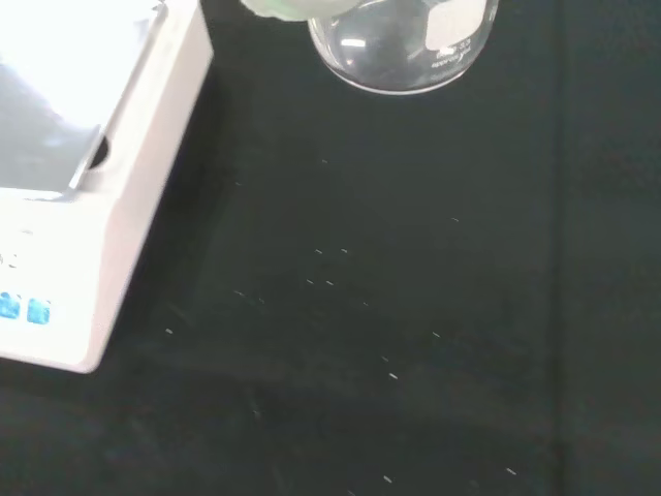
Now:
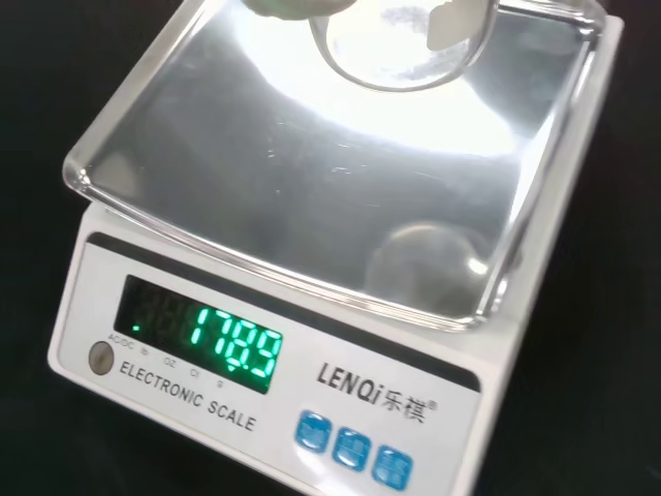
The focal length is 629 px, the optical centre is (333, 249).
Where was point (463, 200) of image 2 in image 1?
[70, 121]
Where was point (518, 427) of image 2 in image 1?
[150, 282]
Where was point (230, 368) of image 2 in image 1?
out of view
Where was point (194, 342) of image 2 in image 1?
out of view
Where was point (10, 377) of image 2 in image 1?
out of view
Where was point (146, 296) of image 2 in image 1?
out of view
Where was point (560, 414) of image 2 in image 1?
[179, 269]
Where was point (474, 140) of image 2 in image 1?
[80, 81]
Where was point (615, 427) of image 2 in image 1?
[214, 269]
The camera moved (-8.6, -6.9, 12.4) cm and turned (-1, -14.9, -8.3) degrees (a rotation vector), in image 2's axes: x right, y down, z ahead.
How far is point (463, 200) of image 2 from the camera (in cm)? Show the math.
Match in image 1: (70, 121)
Lens distortion: small
With the camera's turn undone = (70, 121) rotated by (1, 14.9, 8.3) degrees = (266, 95)
Shift in x = 266 - 463 = -197 px
Pixels from centre = 266 - 333 = -67 px
Depth = (focal length * move right - pixels from centre * move ahead) / shift = (629 * (-8.6) - (-67) * 12.4) / (-197) = (-5409.4 - (-830.8)) / (-197) = -4578.6 / (-197) = 23.2 cm
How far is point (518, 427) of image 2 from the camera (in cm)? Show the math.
Match in image 1: (150, 282)
Lens distortion: small
With the camera's turn undone = (150, 282) rotated by (1, 14.9, 8.3) degrees = (316, 256)
Shift in x = 316 - 518 = -202 px
Pixels from centre = 316 - 333 = -17 px
Depth = (focal length * move right - pixels from centre * move ahead) / shift = (629 * (-8.6) - (-17) * 12.4) / (-202) = (-5409.4 - (-210.8)) / (-202) = -5198.6 / (-202) = 25.7 cm
